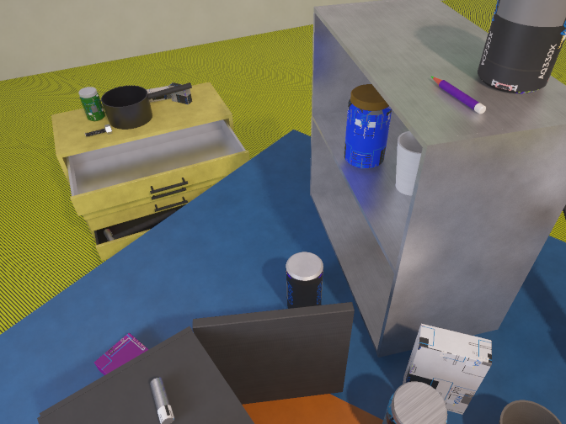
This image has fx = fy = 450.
how about the pen seen at (460, 95), is it farther than 0.4 meters from the camera
Yes
What's the depth of the box seen at (449, 364) in this frame? (Unit: m) Number only.
0.628
Need depth of the jar seen at (366, 128) from the camera. (Unit: m) Number only.
0.748
What's the depth of the battery seen at (162, 401) in this frame? (Unit: m) Number only.
0.484
Estimate the distance between the camera and the point at (169, 418). (Unit: m) Number only.
0.473
Now determine: the point at (479, 311) or the point at (434, 419), which is farther from the camera?
point at (479, 311)
